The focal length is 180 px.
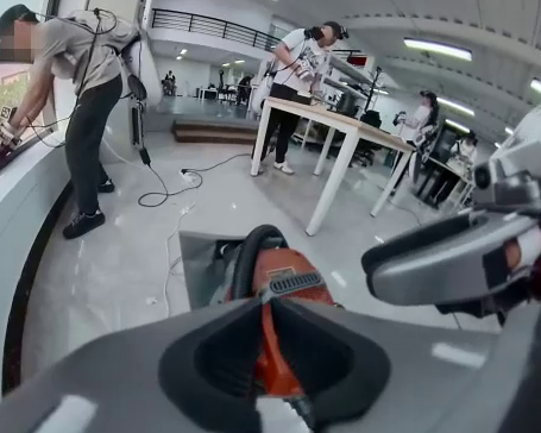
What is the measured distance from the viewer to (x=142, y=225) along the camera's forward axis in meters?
0.890

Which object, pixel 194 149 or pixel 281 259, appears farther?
pixel 194 149

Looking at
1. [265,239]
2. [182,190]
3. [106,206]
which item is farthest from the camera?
[182,190]

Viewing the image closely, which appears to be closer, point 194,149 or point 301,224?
point 301,224

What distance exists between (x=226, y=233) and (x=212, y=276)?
0.534m

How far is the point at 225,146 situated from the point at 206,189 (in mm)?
1211

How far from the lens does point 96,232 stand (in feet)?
2.465

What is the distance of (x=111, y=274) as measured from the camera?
624mm

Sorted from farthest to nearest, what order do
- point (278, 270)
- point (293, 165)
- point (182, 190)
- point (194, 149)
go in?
point (293, 165) > point (194, 149) > point (182, 190) > point (278, 270)

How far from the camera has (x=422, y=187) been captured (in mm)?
2828

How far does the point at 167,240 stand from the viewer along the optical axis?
0.859m

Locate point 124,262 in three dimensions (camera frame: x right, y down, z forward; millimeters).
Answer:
(-681, 221, 690)

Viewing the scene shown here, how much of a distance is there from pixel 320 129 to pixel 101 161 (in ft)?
11.408

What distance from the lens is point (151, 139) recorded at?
1.977 metres

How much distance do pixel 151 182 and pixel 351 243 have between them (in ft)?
5.157

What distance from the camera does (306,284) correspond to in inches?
12.37

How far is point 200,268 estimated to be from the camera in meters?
0.473

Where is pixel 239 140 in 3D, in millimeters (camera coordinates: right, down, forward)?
(-457, -1128, 2529)

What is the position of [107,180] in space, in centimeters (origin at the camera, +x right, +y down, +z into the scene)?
(-115.1, -24.9, 99.0)

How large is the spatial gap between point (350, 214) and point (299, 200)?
49.6 centimetres

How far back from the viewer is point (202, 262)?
1.528 ft

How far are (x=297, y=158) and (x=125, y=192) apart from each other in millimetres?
2205

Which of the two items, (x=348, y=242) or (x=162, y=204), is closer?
(x=162, y=204)
